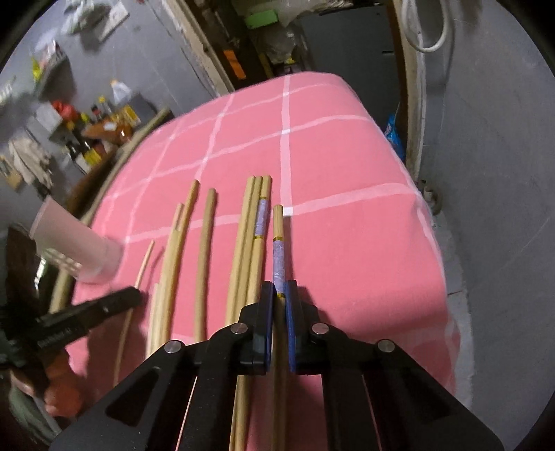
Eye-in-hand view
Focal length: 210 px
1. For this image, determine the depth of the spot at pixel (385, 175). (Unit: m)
0.150
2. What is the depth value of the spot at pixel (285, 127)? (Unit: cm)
22.2
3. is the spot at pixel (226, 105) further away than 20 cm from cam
Yes.
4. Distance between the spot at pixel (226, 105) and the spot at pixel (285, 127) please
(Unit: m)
0.175
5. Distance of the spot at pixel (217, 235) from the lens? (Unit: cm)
17.8
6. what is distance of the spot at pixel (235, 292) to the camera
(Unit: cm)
13.5
